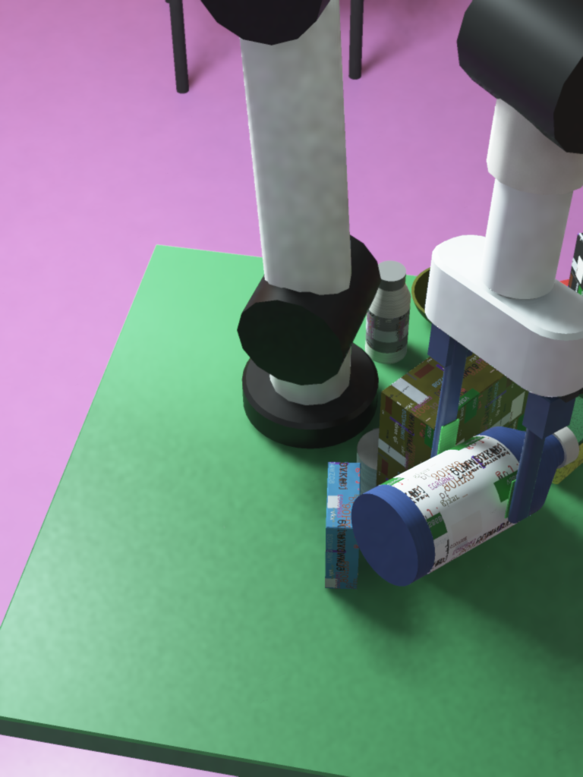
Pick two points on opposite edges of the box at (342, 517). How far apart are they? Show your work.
Actual size ≈ 10.9 cm
Edges: (341, 588), (344, 463)
Size in pixels = √((344 − 341)² + (588 − 463)²) = 125 px
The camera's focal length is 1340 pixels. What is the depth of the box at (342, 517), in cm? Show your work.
Distance = focal length × actual size / size in pixels = 1340 × 10.9 / 125 = 116.8 cm
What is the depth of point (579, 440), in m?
1.223
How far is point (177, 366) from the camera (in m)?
1.351
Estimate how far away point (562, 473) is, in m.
1.231
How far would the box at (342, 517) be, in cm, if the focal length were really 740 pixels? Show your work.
Distance = focal length × actual size / size in pixels = 740 × 10.9 / 125 = 64.5 cm
